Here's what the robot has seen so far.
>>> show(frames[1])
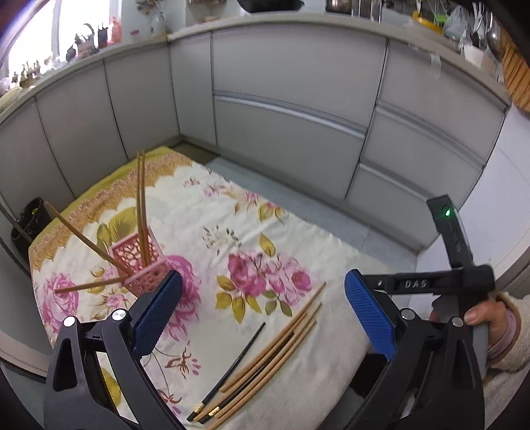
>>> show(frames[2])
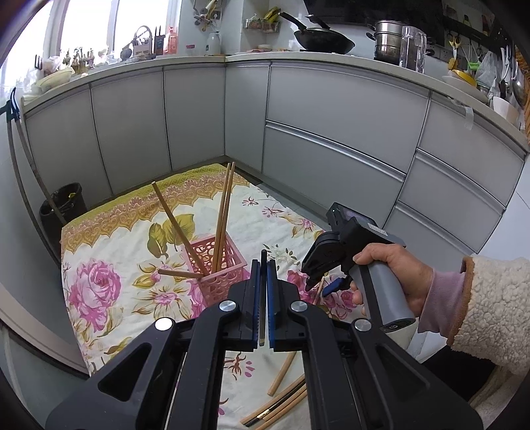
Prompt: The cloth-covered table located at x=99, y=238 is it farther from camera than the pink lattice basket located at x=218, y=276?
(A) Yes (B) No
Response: (A) Yes

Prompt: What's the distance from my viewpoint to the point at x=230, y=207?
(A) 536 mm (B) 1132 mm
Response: (A) 536 mm

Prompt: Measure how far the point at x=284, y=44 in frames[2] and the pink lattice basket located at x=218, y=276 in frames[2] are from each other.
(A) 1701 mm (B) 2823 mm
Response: (A) 1701 mm

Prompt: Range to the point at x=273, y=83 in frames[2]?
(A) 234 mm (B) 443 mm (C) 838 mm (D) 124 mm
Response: (C) 838 mm

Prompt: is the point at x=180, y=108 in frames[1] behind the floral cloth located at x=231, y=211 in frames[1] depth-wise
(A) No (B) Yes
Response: (B) Yes

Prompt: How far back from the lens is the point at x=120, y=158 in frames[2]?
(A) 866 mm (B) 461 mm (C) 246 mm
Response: (A) 866 mm

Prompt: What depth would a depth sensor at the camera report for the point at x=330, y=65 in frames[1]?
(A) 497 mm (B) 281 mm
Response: (A) 497 mm

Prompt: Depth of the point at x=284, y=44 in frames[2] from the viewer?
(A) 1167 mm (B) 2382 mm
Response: (A) 1167 mm

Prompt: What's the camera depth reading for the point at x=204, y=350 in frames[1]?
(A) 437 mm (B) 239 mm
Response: (B) 239 mm

